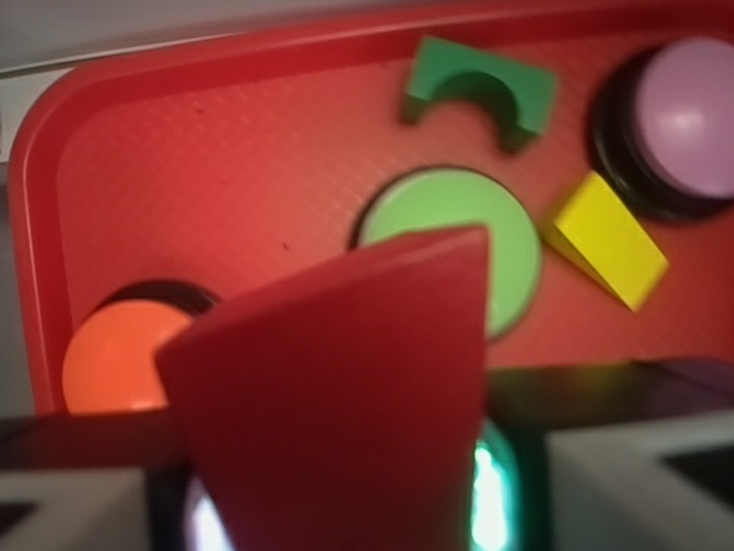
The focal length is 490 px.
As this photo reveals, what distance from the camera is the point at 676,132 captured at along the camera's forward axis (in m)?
0.207

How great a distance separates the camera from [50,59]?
0.235 metres

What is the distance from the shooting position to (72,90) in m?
0.224

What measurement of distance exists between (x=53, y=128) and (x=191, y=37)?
0.084 metres

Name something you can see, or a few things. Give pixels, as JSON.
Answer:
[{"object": "small matte red wedge block", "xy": [342, 424]}]

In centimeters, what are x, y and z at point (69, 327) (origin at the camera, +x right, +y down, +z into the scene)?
(-15.4, 2.7, 24.0)

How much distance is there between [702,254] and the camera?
242 mm

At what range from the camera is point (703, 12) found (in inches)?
9.06

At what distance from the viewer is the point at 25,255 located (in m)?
0.227

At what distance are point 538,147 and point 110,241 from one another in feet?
0.727

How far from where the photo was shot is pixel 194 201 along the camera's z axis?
24.0 centimetres

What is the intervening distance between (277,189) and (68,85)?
116 mm

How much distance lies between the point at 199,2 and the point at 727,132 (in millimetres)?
243

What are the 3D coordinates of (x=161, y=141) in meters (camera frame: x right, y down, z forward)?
(-0.105, -0.068, 0.239)

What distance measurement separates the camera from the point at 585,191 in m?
0.213
